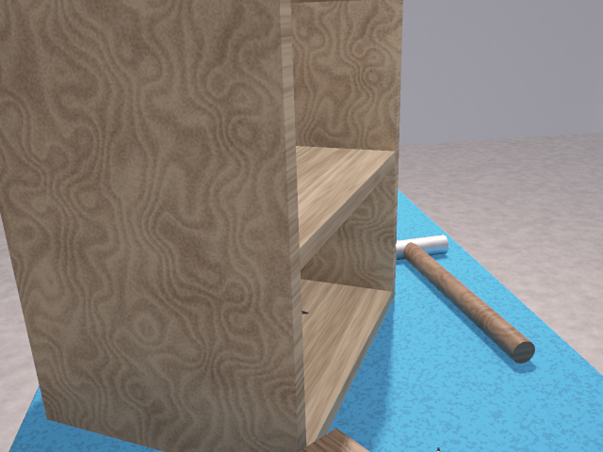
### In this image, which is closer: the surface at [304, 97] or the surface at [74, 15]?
surface at [74, 15]

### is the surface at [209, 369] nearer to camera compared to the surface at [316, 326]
yes

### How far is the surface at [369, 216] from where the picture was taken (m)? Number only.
0.655

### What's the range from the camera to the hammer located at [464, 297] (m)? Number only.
0.643

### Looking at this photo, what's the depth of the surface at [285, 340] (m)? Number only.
0.380

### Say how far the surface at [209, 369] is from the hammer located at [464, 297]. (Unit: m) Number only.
0.339

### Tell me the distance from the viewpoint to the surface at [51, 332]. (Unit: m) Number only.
0.463

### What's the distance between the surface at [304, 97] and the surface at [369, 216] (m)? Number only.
0.152

